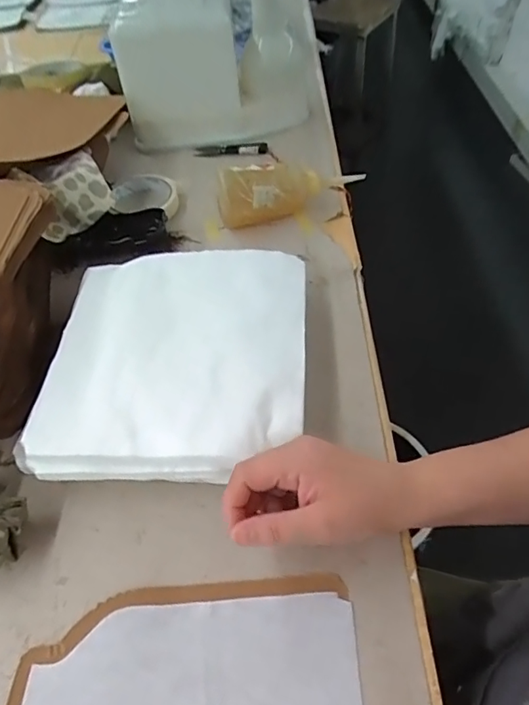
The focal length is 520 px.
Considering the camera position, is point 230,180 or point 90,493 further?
point 230,180

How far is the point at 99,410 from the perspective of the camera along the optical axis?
0.397 m

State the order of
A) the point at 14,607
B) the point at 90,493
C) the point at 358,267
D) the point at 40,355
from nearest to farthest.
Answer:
the point at 14,607
the point at 90,493
the point at 40,355
the point at 358,267

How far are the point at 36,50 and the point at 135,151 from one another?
40.7 centimetres

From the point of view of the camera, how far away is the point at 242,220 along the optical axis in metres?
0.595

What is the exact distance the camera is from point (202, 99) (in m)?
0.714

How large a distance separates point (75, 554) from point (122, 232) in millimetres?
359

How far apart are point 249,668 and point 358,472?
141 mm

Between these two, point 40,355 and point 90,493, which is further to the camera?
point 40,355

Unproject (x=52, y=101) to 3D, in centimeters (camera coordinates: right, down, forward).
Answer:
(-28.5, -33.7, 69.2)

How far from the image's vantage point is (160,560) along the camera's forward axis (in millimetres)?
372

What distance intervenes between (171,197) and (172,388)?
0.332 meters

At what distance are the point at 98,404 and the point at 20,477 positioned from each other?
9.6cm

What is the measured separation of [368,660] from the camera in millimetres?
326

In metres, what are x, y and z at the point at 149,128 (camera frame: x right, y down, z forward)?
(-0.153, -0.298, 0.685)

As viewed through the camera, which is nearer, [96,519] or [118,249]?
[96,519]

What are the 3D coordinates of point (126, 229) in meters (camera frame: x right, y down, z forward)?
(-0.160, -0.143, 0.597)

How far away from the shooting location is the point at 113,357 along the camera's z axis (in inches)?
16.54

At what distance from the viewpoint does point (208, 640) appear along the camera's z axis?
0.338m

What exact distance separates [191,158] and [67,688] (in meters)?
0.619

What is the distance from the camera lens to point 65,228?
0.577 m

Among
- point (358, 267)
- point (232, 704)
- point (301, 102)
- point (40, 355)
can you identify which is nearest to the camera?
point (232, 704)

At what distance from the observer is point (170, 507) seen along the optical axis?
0.394 metres
